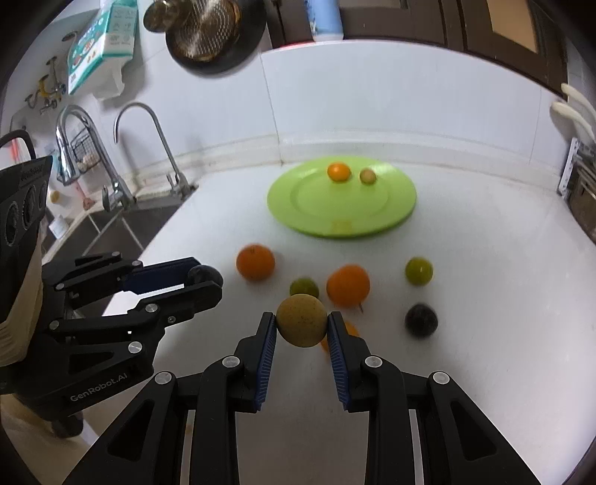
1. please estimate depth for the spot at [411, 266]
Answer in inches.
8.2 inches.
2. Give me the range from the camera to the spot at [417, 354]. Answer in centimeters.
16.5 centimeters.
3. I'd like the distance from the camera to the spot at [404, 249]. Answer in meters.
0.248 meters.
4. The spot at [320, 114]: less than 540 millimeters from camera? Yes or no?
Yes.
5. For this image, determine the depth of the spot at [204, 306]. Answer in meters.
0.129 meters.
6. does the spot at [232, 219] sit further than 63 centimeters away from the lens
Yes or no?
No.
